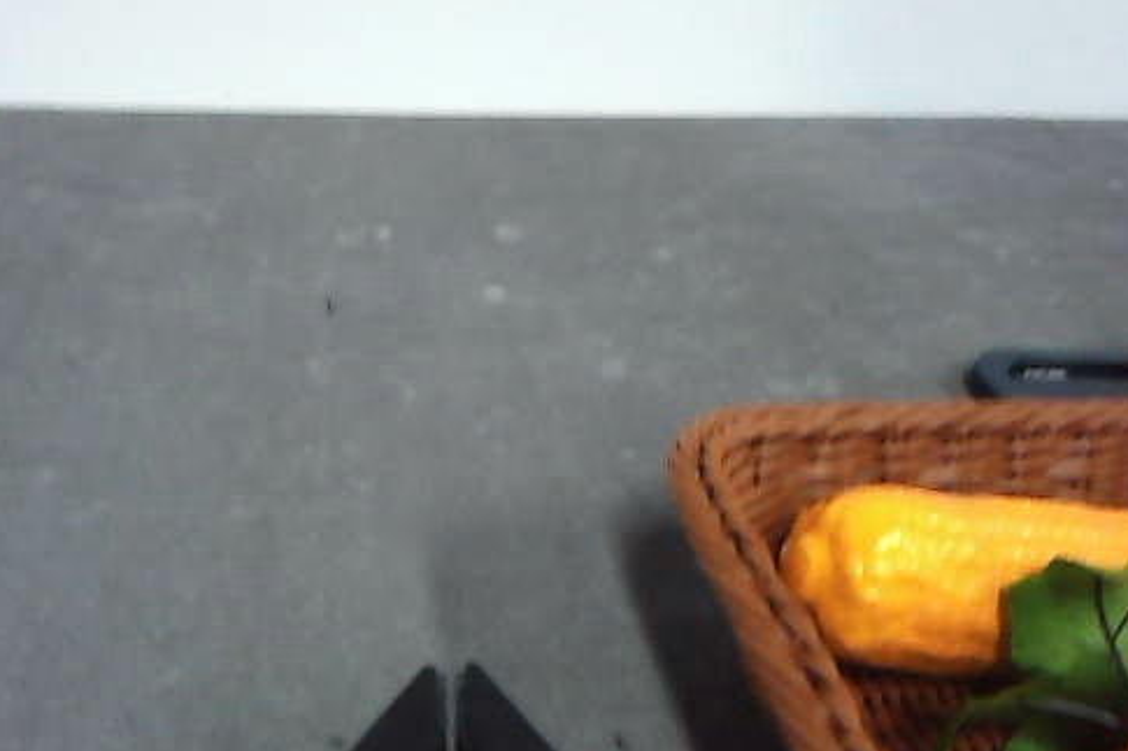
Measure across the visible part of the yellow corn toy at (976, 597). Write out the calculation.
True span ≈ 4.5 cm
Edge pixels: (970, 672), (986, 496)
Span in pixels = √((986 − 970)² + (672 − 496)²) = 177 px
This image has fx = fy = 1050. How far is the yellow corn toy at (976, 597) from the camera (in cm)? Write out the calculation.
Depth = focal length × true span / span in pixels = 1050 × 4.5 / 177 = 26.7 cm
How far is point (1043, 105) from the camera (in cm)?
78.6
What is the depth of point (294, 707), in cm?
28.8
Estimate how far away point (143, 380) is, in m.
0.423
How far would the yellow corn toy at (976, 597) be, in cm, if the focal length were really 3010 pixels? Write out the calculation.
Depth = focal length × true span / span in pixels = 3010 × 4.5 / 177 = 76.5 cm
